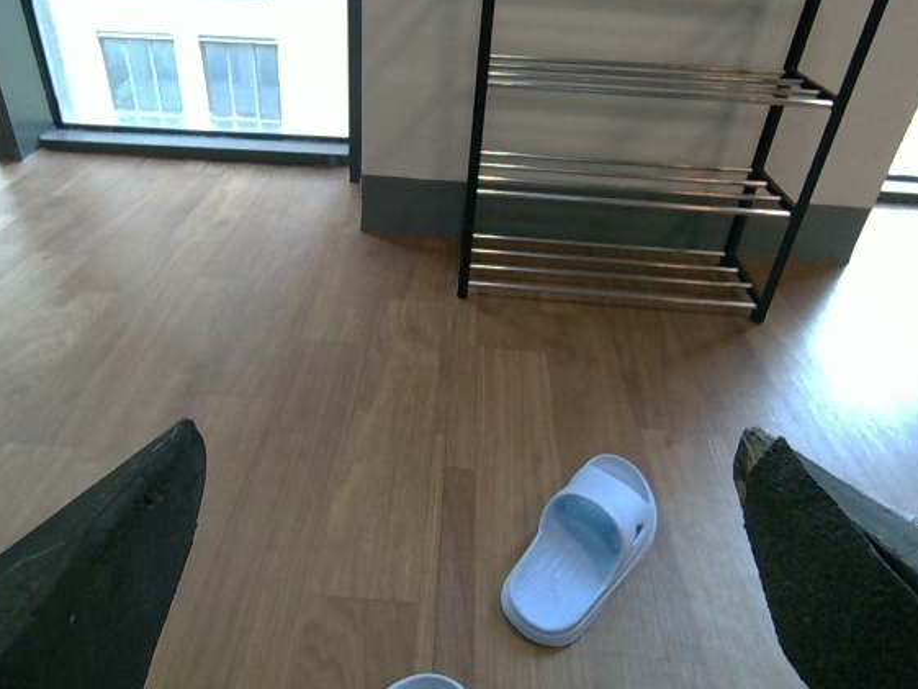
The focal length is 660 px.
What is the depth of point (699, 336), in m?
0.992
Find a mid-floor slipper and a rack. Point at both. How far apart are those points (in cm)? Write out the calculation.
Mid-floor slipper: at (596, 529), depth ≈ 65.4 cm
Rack: at (498, 262), depth ≈ 120.0 cm
Difference across the image ≈ 30.3 cm
Depth difference = 120.0 - 65.4 = 54.6 cm
Total distance = √(difference across the image² + depth difference²) = √(30.3² + 54.6²) = 62.4 cm
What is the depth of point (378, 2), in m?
1.016
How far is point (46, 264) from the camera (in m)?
1.185
